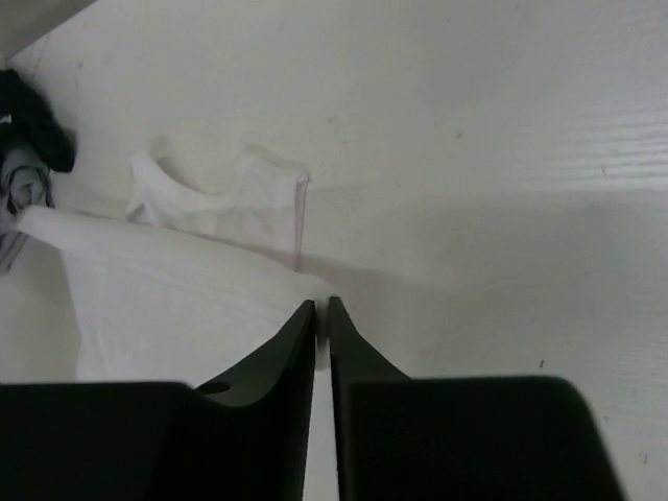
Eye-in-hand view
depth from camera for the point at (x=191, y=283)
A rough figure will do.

Looks like 0.31 metres.

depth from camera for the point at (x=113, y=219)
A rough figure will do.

Looks like 0.36 metres.

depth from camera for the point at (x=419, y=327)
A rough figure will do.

Looks like 0.22 metres.

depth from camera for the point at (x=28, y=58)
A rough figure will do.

Looks like 0.43 metres.

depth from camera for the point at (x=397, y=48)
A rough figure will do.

Looks like 0.21 metres.

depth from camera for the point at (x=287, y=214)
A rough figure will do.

Looks like 0.26 metres.

